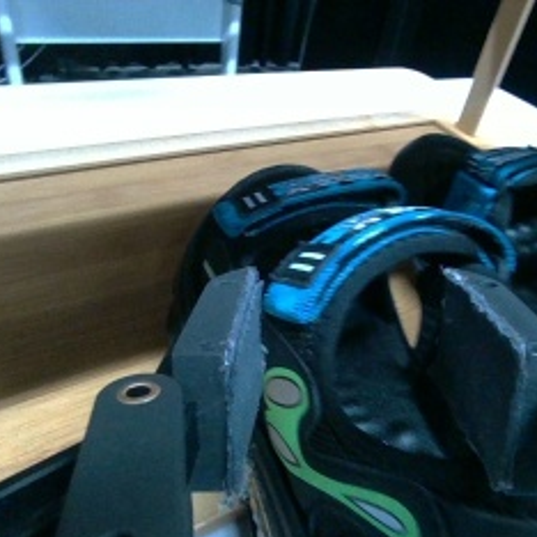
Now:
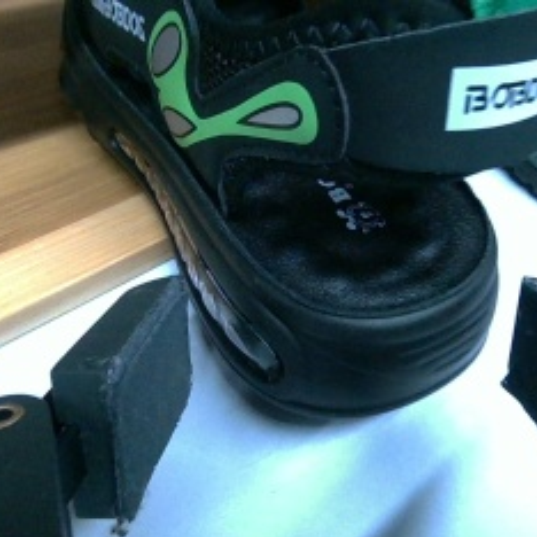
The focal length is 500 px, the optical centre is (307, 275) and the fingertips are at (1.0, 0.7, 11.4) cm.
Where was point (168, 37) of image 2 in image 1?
[287, 387]
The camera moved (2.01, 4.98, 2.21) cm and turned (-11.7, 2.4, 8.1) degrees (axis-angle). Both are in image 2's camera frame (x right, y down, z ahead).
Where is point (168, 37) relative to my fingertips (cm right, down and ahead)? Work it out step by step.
Match in image 1: (287, 387)
Lens distortion: small
With the camera's turn undone = (287, 387) rotated by (11.7, -2.4, -8.1) degrees = (275, 287)
Disparity in y = 287 − 37 = 250 px
Pixels from centre = 287 − 275 = 12 px
Depth = (focal length × move down − pixels from centre × move ahead) ÷ disparity = (500 × 4.98 − 12 × 2.21) ÷ 250 = (2490 − 26.52) ÷ 250 = 2463.48 ÷ 250 = 9.9 cm
Right of the camera = (x − centre x) × depth ÷ focal length = (168 − 307) × 9.9 ÷ 500 = -2.8 cm
Down from the camera = (y − centre y) × depth ÷ focal length = (37 − 275) × 9.9 ÷ 500 = -4.7 cm
Offset = (right, down, depth) − fingertips = (-2.8, -4.7, 9.9) − (1.0, 0.7, 11.4) = (-3.8, -5.4, -1.5) cm
Between the fingers? no
